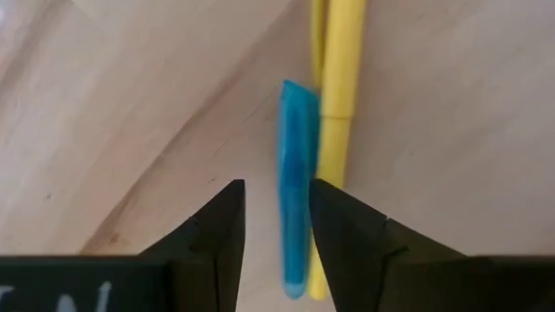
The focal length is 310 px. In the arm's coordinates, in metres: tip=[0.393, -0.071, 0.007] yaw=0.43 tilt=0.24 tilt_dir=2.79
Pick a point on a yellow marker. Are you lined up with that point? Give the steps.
Yellow marker: pixel (340, 80)
Spot straight below the gripper: (283, 183)
Error right in the image: about 0.021 m
Error up in the image: about 0.040 m
Image right, in the arm's axes = (cos(yaw), sin(yaw)) = (cos(0.43), sin(0.43)) = (0.909, 0.417)
Image up, in the arm's axes = (-sin(yaw), cos(yaw)) = (-0.417, 0.909)
Move = error right * image right + error up * image up = 0.021 * (0.909, 0.417) + 0.040 * (-0.417, 0.909) = (0.002, 0.045) m
Goal = tip + move = (0.393, -0.071) + (0.002, 0.045) = (0.395, -0.026) m
Distance to move = sqrt(0.002^2 + 0.045^2) = 0.045 m
Lined up (within 0.02 m)? 0.045 >= 0.02, so no
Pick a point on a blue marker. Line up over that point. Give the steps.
Blue marker: pixel (296, 182)
Spot straight below the gripper: (283, 183)
Error right in the image: about 0.006 m
Error up in the image: about 0.001 m
Image right, in the arm's axes = (cos(yaw), sin(yaw)) = (cos(0.43), sin(0.43)) = (0.909, 0.417)
Image up, in the arm's axes = (-sin(yaw), cos(yaw)) = (-0.417, 0.909)
Move = error right * image right + error up * image up = 0.006 * (0.909, 0.417) + 0.001 * (-0.417, 0.909) = (0.005, 0.003) m
Goal = tip + move = (0.393, -0.071) + (0.005, 0.003) = (0.398, -0.068) m
Distance to move = sqrt(0.005^2 + 0.003^2) = 0.006 m
Already lined up (within 0.02 m)? 0.006 < 0.02, so yes
